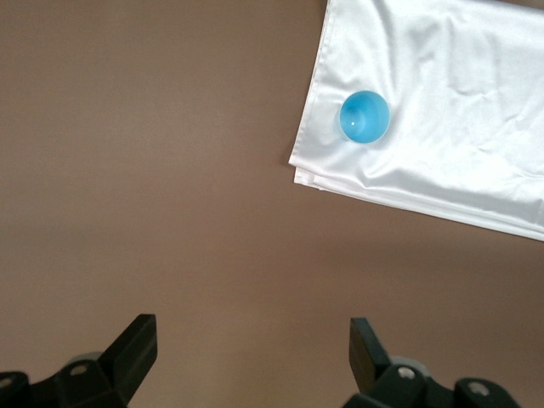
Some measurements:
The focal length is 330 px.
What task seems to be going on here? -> It looks like you may be about to handle the cloth or the blue item on it.
distance left right from fingers to the blue cup at (365, 118) in mm? -> Right 147 millimeters
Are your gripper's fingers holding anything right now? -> No, the gripper's fingers are empty.
How far ahead along the tool axis is the blue cup at (365, 118) from the TCP in mm? -> 345 millimeters
What's the gripper-frame vertical offset between the gripper's line and the blue cup at (365, 118) in mm? -> Up 166 millimeters
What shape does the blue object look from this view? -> Round
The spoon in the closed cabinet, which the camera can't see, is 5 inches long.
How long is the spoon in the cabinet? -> 5 inches
